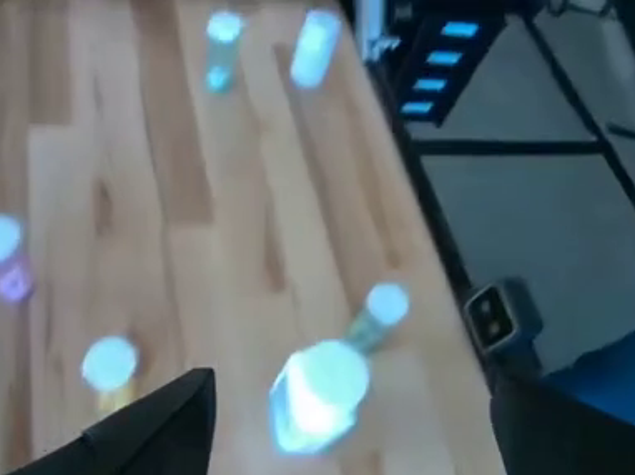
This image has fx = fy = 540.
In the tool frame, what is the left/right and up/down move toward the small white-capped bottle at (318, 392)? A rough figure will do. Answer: left 1 cm and down 9 cm
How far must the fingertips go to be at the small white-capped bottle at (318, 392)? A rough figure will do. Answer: around 18 cm
